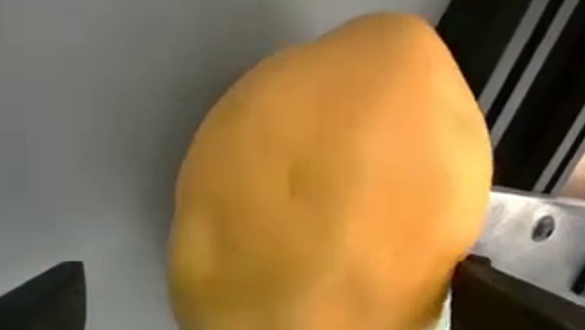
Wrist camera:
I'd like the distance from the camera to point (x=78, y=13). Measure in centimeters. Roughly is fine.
Around 10cm
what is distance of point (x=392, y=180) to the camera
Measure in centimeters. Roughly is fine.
Around 10cm
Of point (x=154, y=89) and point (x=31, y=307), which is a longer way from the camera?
Point (x=154, y=89)
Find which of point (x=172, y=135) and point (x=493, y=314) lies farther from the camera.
Point (x=172, y=135)
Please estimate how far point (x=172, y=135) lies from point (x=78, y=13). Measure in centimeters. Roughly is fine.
Around 3cm
